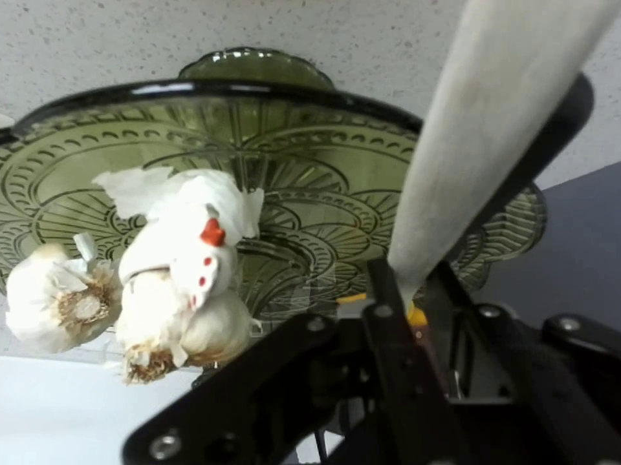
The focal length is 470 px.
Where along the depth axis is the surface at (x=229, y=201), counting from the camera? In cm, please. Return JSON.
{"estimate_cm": 17.8}

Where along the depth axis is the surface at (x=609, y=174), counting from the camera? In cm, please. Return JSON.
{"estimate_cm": 40.1}

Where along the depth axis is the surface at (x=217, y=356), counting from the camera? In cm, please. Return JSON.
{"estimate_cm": 18.1}

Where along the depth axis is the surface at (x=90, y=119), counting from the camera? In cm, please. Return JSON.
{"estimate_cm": 14.8}

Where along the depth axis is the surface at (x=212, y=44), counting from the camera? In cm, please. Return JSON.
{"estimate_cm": 27.1}

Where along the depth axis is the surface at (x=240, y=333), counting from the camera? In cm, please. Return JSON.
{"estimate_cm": 18.2}

